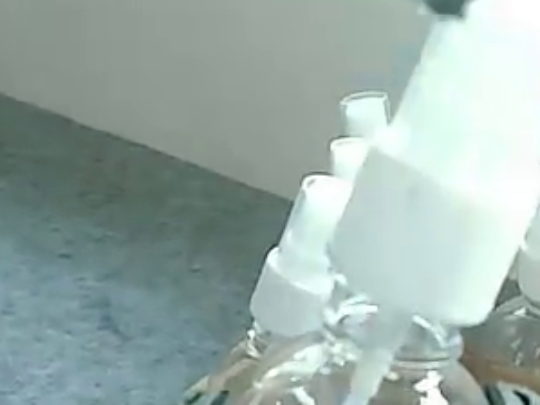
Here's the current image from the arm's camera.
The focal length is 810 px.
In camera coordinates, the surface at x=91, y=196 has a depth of 0.54m.
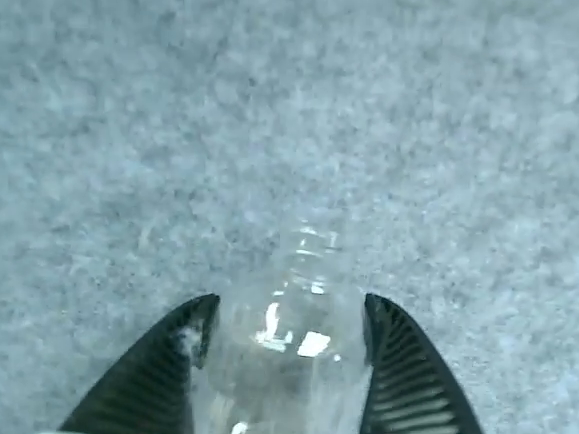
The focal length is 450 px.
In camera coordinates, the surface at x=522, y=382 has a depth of 0.14m.
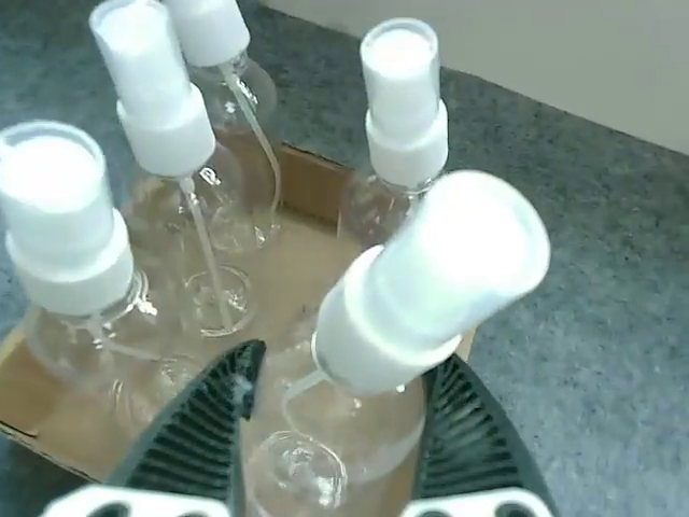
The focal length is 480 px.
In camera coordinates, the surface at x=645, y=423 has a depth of 0.22m.
